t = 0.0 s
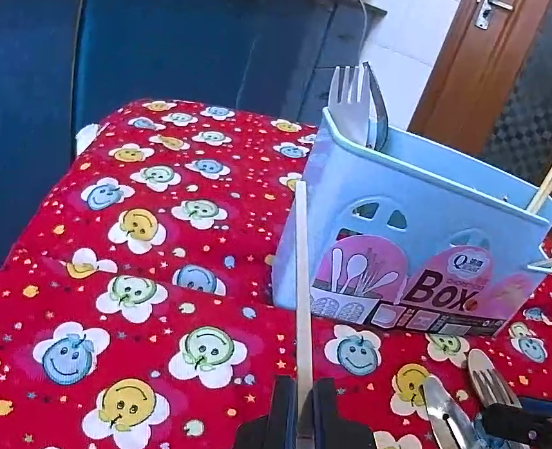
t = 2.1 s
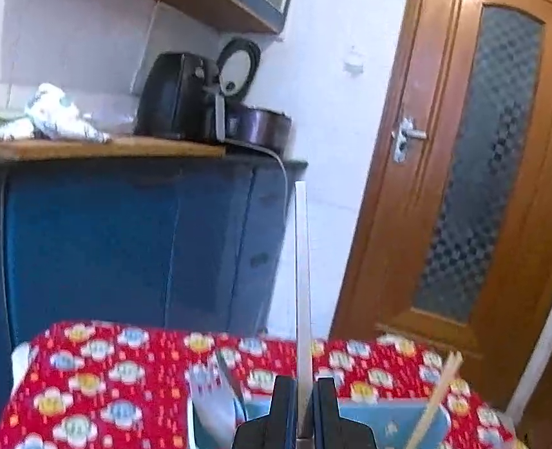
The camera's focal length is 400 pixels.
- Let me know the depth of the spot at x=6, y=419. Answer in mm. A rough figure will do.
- 271 millimetres
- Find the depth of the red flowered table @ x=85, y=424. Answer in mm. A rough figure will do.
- 302 millimetres
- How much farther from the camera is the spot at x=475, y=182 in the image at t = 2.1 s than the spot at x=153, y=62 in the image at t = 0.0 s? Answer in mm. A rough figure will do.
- 699 millimetres
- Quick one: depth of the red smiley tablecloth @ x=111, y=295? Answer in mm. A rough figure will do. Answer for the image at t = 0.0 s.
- 212 millimetres
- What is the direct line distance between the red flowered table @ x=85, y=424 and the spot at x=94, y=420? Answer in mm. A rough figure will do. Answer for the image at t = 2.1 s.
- 11 millimetres
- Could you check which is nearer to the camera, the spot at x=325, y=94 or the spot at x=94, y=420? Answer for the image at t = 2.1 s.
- the spot at x=94, y=420
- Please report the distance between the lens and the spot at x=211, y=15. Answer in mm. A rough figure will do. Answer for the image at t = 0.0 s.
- 717 millimetres
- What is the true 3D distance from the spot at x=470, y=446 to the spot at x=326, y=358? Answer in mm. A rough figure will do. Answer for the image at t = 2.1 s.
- 226 millimetres
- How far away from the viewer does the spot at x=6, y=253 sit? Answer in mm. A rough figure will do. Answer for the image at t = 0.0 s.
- 562 millimetres
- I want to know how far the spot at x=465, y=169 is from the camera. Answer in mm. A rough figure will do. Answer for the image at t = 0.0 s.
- 254 millimetres
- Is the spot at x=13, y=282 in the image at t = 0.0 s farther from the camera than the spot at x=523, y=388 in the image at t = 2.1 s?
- no
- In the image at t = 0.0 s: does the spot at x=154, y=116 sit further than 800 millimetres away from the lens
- no
